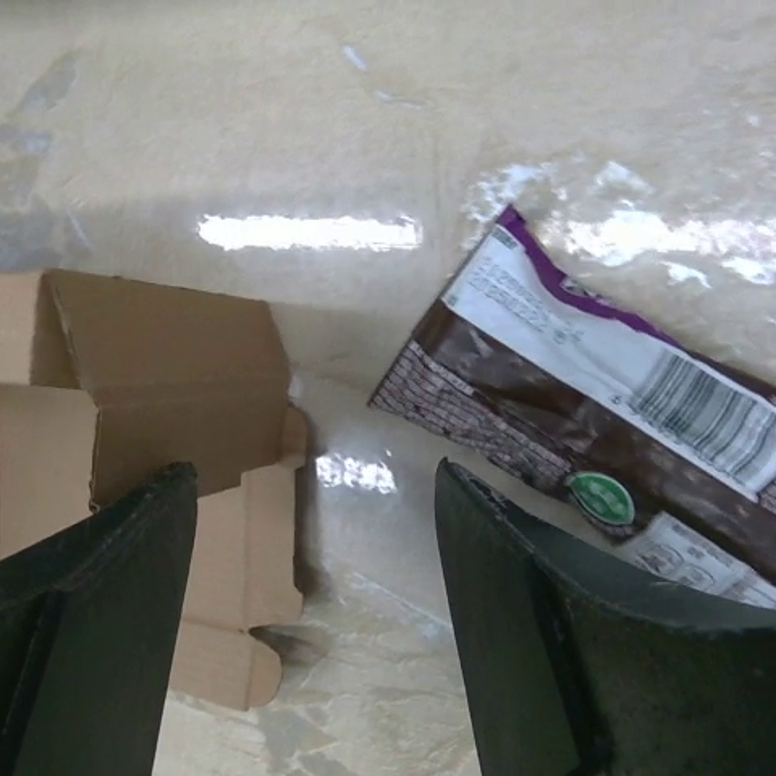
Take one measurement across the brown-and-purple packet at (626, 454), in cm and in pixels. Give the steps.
Physical size ≈ 4.3 cm
Edges: (587, 517), (691, 353)
Apparent size = √((691 − 587)² + (517 − 353)²) = 194 px
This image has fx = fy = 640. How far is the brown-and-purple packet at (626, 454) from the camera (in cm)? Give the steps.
Depth = focal length × physical size ÷ apparent size = 640 × 4.3 ÷ 194 = 14.2 cm
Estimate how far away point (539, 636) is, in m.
0.078
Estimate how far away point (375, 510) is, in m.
0.190
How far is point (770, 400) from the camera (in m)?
0.129
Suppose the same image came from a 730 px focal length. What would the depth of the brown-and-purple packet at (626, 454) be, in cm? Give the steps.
Depth = focal length × physical size ÷ apparent size = 730 × 4.3 ÷ 194 = 16.2 cm
